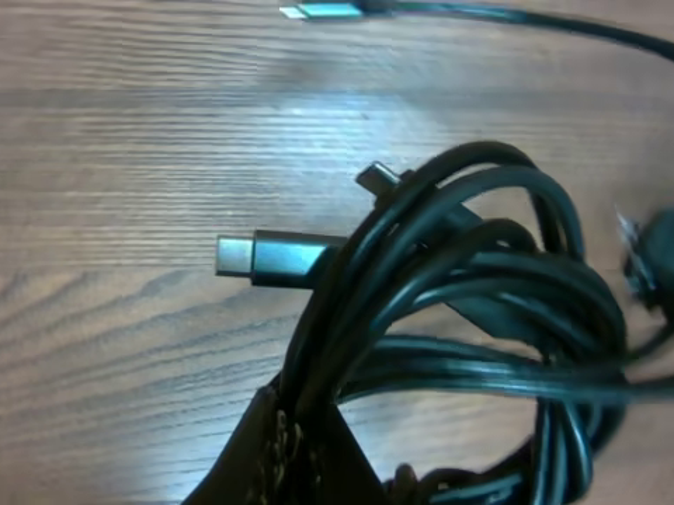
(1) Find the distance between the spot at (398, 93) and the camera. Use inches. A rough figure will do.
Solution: The depth of the spot at (398, 93) is 9 inches.
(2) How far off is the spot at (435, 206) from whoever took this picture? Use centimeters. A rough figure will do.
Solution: From the lens, the spot at (435, 206) is about 8 centimeters away.
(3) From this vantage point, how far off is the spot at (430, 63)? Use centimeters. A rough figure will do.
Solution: The distance between the lens and the spot at (430, 63) is 24 centimeters.
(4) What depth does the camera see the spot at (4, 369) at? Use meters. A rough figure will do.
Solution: The spot at (4, 369) is at a depth of 0.22 meters.
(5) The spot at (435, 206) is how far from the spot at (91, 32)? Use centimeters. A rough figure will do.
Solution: The spot at (91, 32) and the spot at (435, 206) are 22 centimeters apart.
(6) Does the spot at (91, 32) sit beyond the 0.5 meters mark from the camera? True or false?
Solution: false
